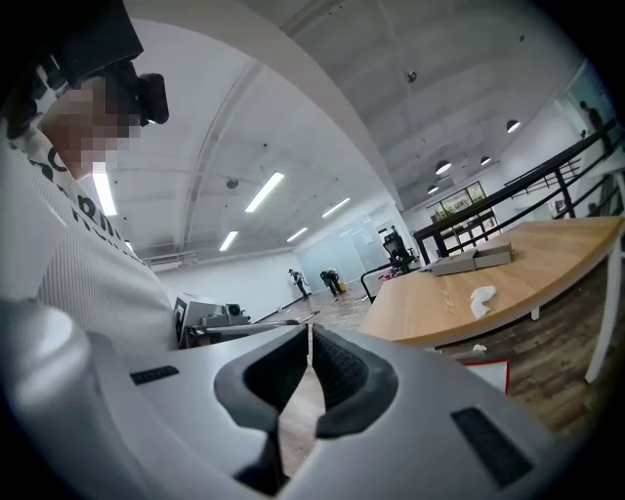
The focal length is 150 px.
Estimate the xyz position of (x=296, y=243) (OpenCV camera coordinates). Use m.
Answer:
(-0.652, -0.434, 6.534)

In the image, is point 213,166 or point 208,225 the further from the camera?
point 208,225

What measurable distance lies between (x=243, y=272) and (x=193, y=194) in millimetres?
3760

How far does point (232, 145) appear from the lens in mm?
2156

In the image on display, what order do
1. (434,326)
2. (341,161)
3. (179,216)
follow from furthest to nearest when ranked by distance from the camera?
(341,161)
(179,216)
(434,326)

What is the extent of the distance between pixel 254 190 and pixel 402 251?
13.601ft

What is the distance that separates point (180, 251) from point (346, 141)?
568.2cm

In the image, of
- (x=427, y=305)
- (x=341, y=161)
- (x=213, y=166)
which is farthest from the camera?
(x=341, y=161)

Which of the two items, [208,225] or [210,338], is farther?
[208,225]

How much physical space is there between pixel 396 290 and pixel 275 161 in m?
3.444

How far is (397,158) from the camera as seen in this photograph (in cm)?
405.7

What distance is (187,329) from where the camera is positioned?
0.128 m

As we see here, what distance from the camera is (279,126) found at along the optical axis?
2182 mm

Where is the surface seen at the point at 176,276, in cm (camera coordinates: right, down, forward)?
(-461.1, 80.3, 397.4)

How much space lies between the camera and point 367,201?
17.435ft

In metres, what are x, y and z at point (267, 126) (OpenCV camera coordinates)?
(-0.785, -2.275, 2.096)

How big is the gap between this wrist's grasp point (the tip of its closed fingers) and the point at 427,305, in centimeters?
60.3

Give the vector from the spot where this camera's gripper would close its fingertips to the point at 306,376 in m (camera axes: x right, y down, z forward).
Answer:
(-0.046, 1.312, 1.247)

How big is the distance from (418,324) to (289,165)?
3823mm

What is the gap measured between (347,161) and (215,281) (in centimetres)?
593.4

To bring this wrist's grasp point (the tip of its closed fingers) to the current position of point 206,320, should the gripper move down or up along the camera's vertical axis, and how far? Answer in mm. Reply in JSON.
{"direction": "down", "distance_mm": 31}

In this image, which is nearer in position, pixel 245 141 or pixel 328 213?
pixel 245 141

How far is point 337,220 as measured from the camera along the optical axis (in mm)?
5846

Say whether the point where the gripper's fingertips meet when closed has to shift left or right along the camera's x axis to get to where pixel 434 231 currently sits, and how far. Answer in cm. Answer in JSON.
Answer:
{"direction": "right", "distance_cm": 96.6}

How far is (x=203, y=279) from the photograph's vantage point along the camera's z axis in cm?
457.0

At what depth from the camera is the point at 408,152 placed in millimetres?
3818

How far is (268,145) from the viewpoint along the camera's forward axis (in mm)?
2515
